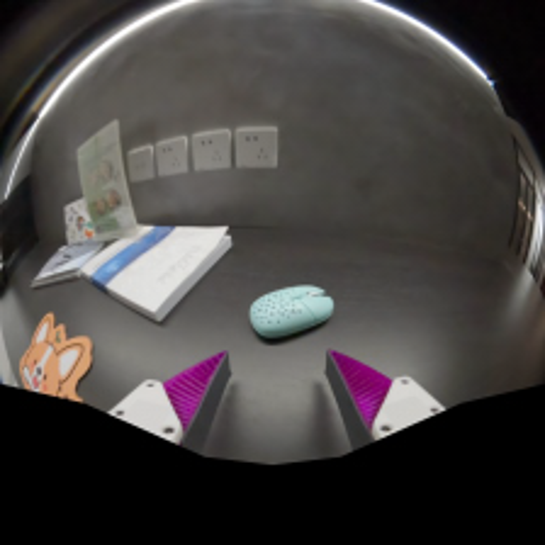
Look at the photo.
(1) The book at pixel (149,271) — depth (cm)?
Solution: 31.2 centimetres
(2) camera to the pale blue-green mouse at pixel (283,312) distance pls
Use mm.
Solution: 236 millimetres
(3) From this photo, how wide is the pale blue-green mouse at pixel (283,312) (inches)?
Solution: 2.1 inches
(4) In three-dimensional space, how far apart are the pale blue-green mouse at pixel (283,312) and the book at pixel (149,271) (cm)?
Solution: 23.5 centimetres
